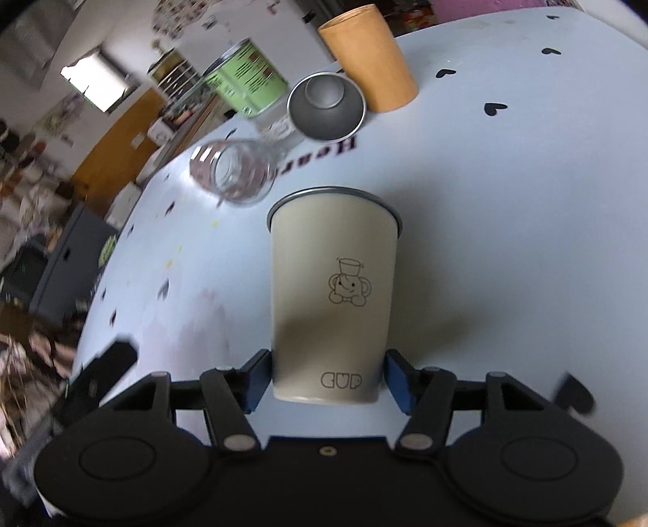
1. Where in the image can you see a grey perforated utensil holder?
This photo doesn't show any grey perforated utensil holder.
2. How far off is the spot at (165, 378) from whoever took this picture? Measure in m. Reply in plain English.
It's roughly 0.082 m from the lens.
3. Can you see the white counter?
yes
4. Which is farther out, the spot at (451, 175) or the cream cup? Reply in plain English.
The more distant is the spot at (451, 175).
